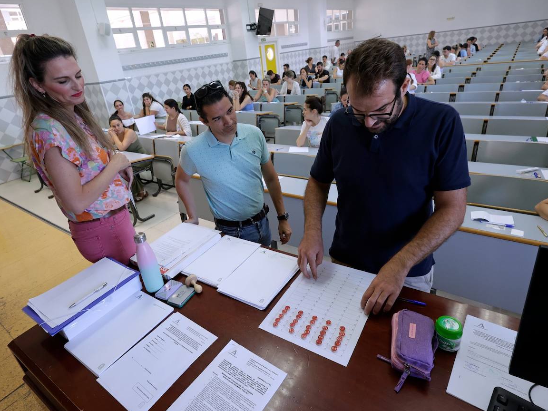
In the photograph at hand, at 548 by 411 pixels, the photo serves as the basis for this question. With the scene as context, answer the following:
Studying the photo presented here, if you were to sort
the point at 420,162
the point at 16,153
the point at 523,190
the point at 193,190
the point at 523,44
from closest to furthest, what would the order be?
the point at 420,162, the point at 523,190, the point at 193,190, the point at 16,153, the point at 523,44

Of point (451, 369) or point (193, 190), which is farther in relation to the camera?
point (193, 190)

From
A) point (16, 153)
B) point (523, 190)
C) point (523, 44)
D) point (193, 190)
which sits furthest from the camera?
point (523, 44)

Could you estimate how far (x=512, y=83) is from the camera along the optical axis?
213 inches

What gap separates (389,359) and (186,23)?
9.79m

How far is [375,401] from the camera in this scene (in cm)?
74

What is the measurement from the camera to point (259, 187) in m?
1.76

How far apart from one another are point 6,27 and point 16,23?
0.18m

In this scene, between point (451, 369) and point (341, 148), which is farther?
point (341, 148)

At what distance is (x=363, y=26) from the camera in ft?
52.8

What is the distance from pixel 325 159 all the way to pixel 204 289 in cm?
73

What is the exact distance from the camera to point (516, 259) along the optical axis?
5.71ft

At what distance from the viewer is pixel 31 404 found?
1.80 meters

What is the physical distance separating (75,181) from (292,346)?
102 cm

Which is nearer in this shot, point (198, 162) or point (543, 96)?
point (198, 162)

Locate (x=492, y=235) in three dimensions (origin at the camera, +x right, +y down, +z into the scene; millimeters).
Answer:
(1260, 171, 1749)

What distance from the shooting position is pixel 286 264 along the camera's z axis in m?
1.25

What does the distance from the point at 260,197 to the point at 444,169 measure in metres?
0.98

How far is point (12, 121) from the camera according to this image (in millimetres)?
5836

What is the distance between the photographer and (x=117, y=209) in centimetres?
149

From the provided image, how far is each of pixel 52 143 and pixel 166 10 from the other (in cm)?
872

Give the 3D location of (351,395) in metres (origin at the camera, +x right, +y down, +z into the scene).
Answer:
(0.19, 0.47, 0.76)

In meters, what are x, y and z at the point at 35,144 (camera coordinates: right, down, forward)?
(-0.92, -0.23, 1.20)
